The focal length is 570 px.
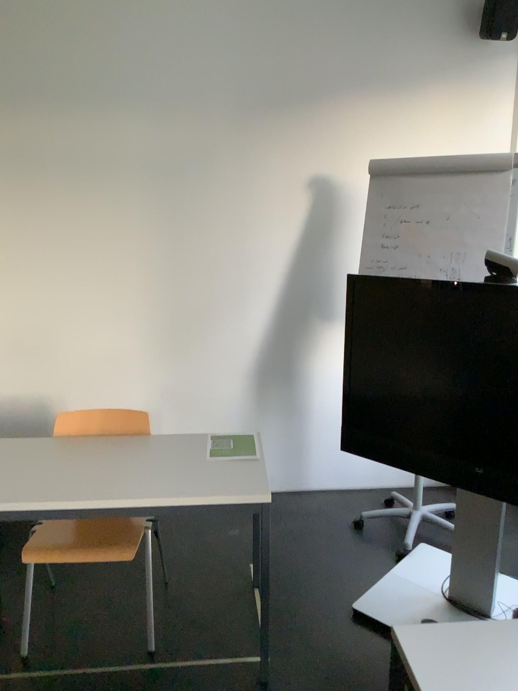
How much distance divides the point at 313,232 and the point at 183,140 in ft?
2.83

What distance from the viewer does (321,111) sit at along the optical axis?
10.2ft

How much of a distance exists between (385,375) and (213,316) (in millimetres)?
1160

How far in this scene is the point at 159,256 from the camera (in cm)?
318

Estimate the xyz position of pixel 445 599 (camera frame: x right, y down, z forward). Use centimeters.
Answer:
(81, 113, 249)

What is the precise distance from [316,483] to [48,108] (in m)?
2.59

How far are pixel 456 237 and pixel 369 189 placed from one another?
52 centimetres

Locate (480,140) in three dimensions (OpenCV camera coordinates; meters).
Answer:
(1.26, -1.12, 3.25)

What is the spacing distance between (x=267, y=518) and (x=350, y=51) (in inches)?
101

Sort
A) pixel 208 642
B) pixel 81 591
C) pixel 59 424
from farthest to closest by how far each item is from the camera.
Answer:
pixel 59 424 → pixel 81 591 → pixel 208 642

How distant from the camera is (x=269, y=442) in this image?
3.46 m

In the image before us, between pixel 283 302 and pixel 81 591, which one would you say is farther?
pixel 283 302

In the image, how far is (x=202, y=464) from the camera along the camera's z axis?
2.17 meters

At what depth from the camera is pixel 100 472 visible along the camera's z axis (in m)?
2.09

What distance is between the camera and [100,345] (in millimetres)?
3238

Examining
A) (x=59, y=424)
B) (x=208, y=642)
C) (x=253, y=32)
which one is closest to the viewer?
(x=208, y=642)

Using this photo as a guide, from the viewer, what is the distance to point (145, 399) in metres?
3.32

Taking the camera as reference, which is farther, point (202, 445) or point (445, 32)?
point (445, 32)

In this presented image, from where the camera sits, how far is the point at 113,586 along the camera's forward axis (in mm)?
2580

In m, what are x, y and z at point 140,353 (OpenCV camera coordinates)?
(-0.67, 0.09, 3.27)

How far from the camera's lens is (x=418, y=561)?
2.76m

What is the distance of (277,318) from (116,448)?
4.36ft

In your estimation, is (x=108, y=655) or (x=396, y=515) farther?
(x=396, y=515)
